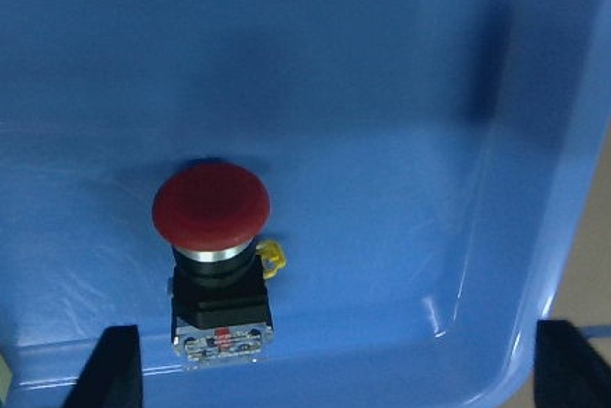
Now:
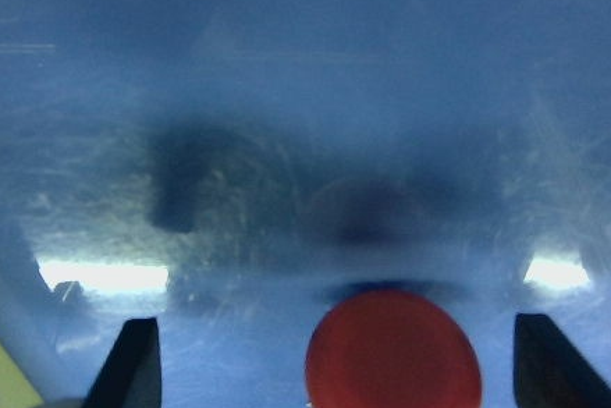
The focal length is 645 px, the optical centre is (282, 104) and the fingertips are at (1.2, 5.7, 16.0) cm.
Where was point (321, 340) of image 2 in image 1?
[162, 193]
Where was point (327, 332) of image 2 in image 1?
[166, 188]
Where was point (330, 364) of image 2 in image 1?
[168, 202]
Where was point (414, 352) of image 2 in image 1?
[223, 188]
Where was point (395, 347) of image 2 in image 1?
[211, 186]
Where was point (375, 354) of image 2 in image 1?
[197, 192]
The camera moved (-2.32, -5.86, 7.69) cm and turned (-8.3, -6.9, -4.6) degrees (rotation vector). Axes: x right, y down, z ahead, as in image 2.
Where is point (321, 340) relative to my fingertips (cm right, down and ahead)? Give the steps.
In image 1: (162, 193)
Lens distortion: small
Without the rotation = (162, 193) rotated by (8.3, 6.9, 4.6) degrees = (239, 92)
Shift in y = 92 − 340 = -248 px
Pixels from centre = 92 − 104 = -12 px
Depth = (focal length × move down − pixels from centre × move ahead) / shift = (645 × (-5.86) − (-12) × 7.69) / (-248) = (-3779.7 − (-92.28)) / (-248) = -3687.42 / (-248) = 14.9 cm
Right of the camera = (x − centre x) × depth / focal length = (321 − 282) × 14.9 / 645 = 0.9 cm
Down from the camera = (y − centre y) × depth / focal length = (340 − 104) × 14.9 / 645 = 5.5 cm
From the fingertips = (right, down, depth) − fingertips = (0.9, 5.5, 14.9) − (1.2, 5.7, 16.0) = (-0.3, -0.2, -1.1) cm
Would closing now pinch that exact spot? yes
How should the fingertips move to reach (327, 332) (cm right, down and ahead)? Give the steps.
In image 1: (166, 188)
Lens distortion: small
Without the rotation = (166, 188) rotated by (8.3, 6.9, 4.6) degrees = (243, 87)
Shift in y = 87 − 332 = -245 px
Pixels from centre = 87 − 104 = -17 px
Depth = (focal length × move down − pixels from centre × move ahead) / shift = (645 × (-5.86) − (-17) × 7.69) / (-245) = (-3779.7 − (-130.73)) / (-245) = -3648.97 / (-245) = 14.9 cm
Right of the camera = (x − centre x) × depth / focal length = (327 − 282) × 14.9 / 645 = 1.0 cm
Down from the camera = (y − centre y) × depth / focal length = (332 − 104) × 14.9 / 645 = 5.3 cm
From the fingertips = (right, down, depth) − fingertips = (1.0, 5.3, 14.9) − (1.2, 5.7, 16.0) = (-0.2, -0.4, -1.1) cm
Would closing now pinch that exact spot? yes
